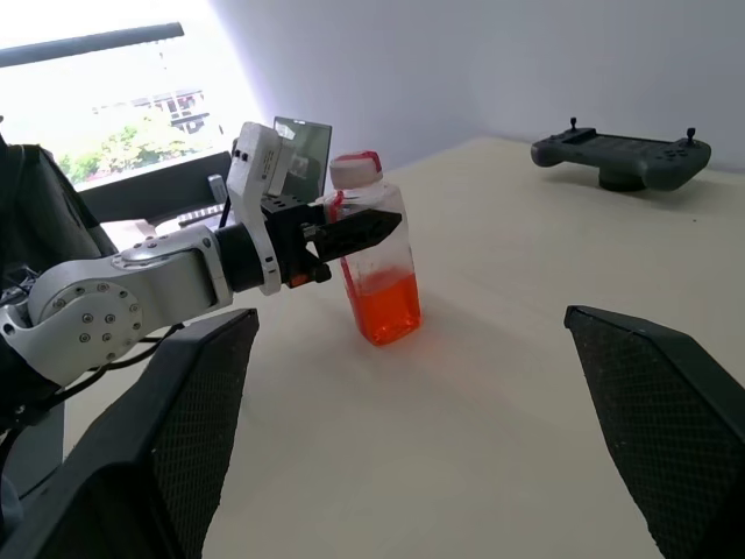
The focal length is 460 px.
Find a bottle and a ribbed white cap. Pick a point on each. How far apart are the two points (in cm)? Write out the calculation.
Bottle: at (378, 273), depth ≈ 37.4 cm
Ribbed white cap: at (353, 169), depth ≈ 34.2 cm
Gap in the image plane ≈ 7.9 cm
Depth gap = 37.4 - 34.2 = 3.2 cm
Distance = √(gap in the image plane² + depth gap²) = √(7.9² + 3.2²) = 8.5 cm
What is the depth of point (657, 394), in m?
0.071
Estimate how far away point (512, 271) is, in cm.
46.9
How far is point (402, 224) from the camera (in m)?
0.366
